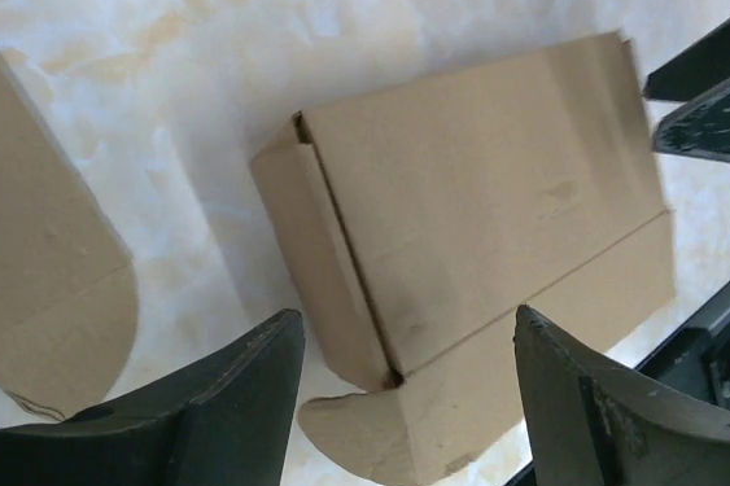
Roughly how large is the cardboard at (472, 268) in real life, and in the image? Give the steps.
Real size ≈ 13.6 cm
Opposite edges: (426, 79), (512, 427)
Size in the image = √((512 - 426)² + (427 - 79)²) = 358 px
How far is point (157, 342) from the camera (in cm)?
17.6
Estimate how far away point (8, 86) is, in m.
0.150
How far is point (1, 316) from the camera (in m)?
0.146
